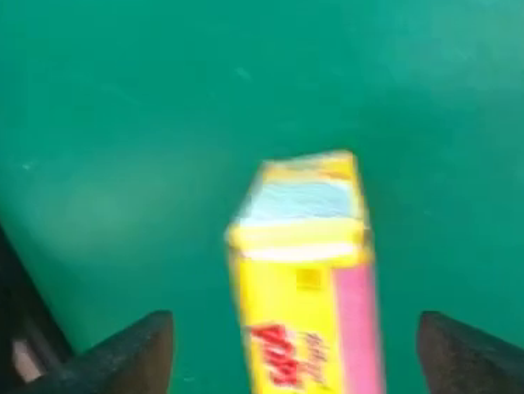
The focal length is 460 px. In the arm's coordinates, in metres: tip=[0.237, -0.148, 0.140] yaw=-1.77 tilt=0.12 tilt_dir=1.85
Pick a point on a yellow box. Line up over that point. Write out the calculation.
Yellow box: at (299, 227)
Spot straight below the gripper: (300, 283)
Gap right in the image ≈ 0.000 m
Gap up in the image ≈ 0.016 m
Image right, in the arm's axes = (cos(yaw), sin(yaw)) = (cos(-1.77), sin(-1.77)) = (-0.198, -0.980)
Image up, in the arm's axes = (-sin(yaw), cos(yaw)) = (0.980, -0.198)
Move = gap right × image right + gap up × image up = 0.000 × (-0.198, -0.980) + 0.016 × (0.980, -0.198) = (0.016, -0.003) m
New position = tip + move = (0.237, -0.148) + (0.016, -0.003) = (0.253, -0.151) m
Length of the move = √(0.016² + (-0.003)²) = 0.016 m
Lined up to begin with (within 0.02 m)? 0.016 < 0.02, so yes
